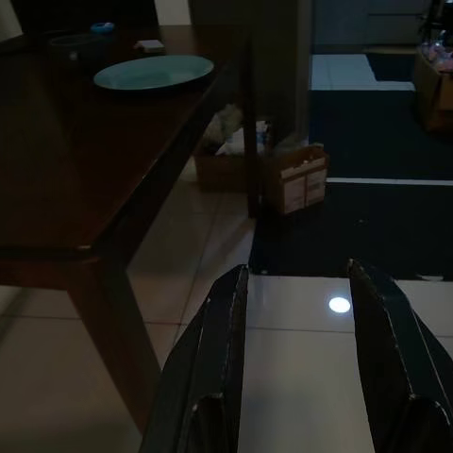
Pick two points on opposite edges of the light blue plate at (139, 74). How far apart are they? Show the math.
Actual size ~ 21.5 cm
Endpoints: (93, 80), (213, 65)
Size in the image = sqrt((213 - 93)**2 + (80 - 65)**2) = 121 px
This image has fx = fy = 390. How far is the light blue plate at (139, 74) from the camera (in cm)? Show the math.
Distance = focal length * actual size / size in the image = 390 * 21.5 / 121 = 69.3 cm
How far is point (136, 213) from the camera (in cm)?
40.9
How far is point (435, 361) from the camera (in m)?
0.072
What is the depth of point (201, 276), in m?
1.243
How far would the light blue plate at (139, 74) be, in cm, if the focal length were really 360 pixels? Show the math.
Distance = focal length * actual size / size in the image = 360 * 21.5 / 121 = 64.0 cm
